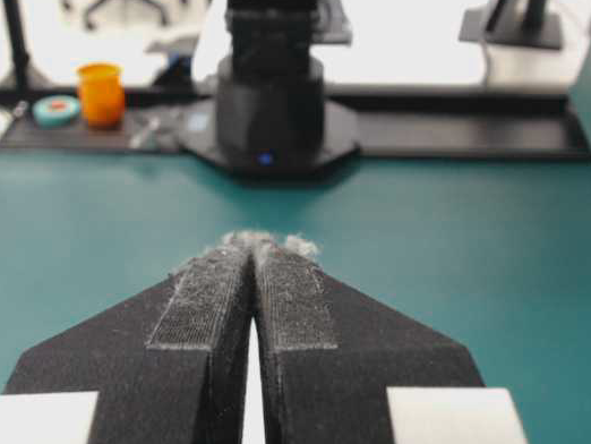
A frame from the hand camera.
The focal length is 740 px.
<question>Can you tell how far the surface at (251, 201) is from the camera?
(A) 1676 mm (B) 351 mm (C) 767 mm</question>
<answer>(C)</answer>
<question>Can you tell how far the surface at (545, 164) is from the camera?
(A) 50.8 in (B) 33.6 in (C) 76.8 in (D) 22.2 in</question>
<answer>(B)</answer>
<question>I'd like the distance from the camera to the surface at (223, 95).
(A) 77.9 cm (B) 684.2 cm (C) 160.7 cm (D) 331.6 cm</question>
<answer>(A)</answer>
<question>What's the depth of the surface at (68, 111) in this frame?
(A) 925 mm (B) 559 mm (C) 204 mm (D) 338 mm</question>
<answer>(A)</answer>
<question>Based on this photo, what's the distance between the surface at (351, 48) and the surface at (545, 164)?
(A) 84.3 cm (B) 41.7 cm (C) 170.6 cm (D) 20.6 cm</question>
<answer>(B)</answer>
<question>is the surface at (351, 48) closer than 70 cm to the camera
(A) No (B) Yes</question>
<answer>(A)</answer>
